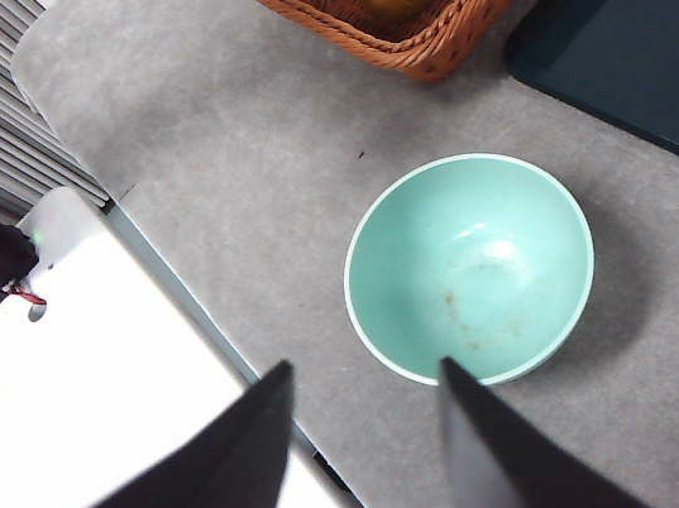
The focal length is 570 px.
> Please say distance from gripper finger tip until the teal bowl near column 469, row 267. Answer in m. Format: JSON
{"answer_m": 0.214}
